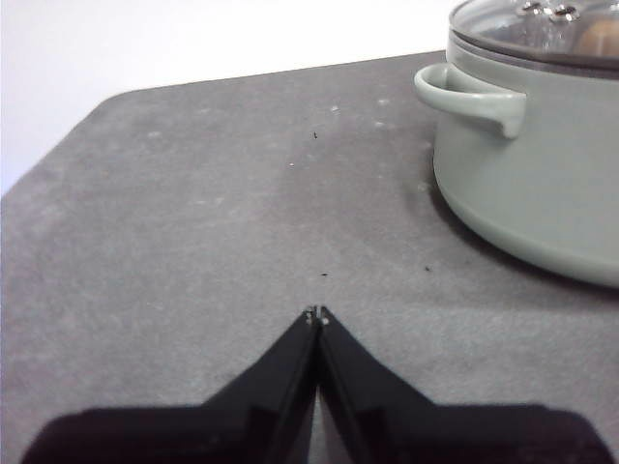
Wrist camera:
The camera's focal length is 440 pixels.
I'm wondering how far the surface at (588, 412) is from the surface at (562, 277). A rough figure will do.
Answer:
roughly 10 cm
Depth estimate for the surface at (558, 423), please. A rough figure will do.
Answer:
roughly 5 cm
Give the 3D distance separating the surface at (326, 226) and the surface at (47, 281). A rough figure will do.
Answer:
roughly 22 cm
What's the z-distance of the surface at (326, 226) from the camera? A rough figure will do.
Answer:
roughly 36 cm
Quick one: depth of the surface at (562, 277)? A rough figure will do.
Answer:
roughly 29 cm
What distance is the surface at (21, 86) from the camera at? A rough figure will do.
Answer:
roughly 72 cm
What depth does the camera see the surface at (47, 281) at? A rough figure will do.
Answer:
roughly 34 cm
